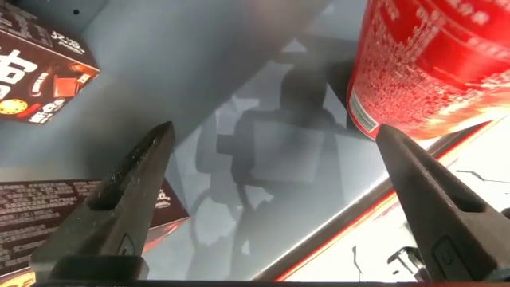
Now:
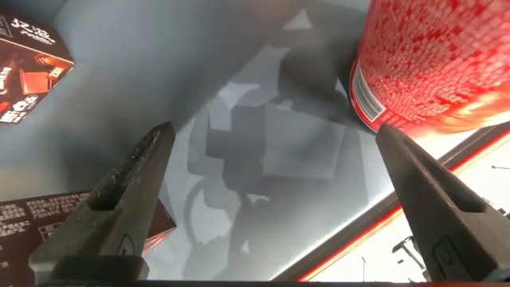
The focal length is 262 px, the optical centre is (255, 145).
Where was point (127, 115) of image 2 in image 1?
[145, 118]
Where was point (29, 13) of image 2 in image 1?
[63, 27]
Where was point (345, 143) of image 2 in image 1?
[333, 149]
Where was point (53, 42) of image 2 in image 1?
[83, 52]
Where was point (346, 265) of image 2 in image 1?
[331, 255]
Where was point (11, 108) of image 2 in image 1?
[41, 110]
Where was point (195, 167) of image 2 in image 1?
[205, 167]
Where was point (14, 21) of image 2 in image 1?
[53, 33]
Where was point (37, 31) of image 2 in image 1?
[70, 42]
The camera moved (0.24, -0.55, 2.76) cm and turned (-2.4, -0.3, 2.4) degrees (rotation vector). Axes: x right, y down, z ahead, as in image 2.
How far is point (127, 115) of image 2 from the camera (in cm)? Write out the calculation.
Match in image 1: (145, 118)
Lens distortion: small
Corrected for the turn = (145, 118) rotated by (2.4, 0.3, -2.4) degrees = (145, 112)
Shift in x = 145 − 127 = 18 px
Pixels from centre = 145 − 255 = -110 px
Depth = (focal length × move right − pixels from centre × move ahead) / shift = (262 × 0.24 − (-110) × 2.76) / 18 = (62.88 − (-303.6)) / 18 = 366.48 / 18 = 20.4 cm
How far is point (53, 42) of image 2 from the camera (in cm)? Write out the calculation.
Match in image 1: (83, 52)
Lens distortion: small
Corrected for the turn = (83, 52) rotated by (2.4, 0.3, -2.4) degrees = (78, 47)
Shift in x = 78 − 53 = 25 px
Pixels from centre = 78 − 255 = -177 px
Depth = (focal length × move right − pixels from centre × move ahead) / shift = (262 × 0.24 − (-177) × 2.76) / 25 = (62.88 − (-488.52)) / 25 = 551.4 / 25 = 22.1 cm
